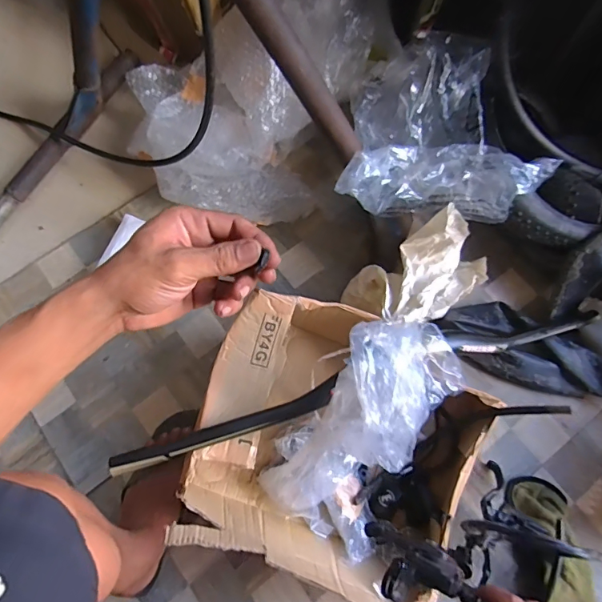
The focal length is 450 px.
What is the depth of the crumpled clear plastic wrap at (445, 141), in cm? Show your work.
Endpoints: (345, 166), (558, 165)
Real size: about 31.4 cm
Apparent size = sqrt((558 - 345)^2 + (166 - 165)^2) = 213 px
Depth = focal length * real size / apparent size = 450 * 31.4 / 213 = 66.3 cm
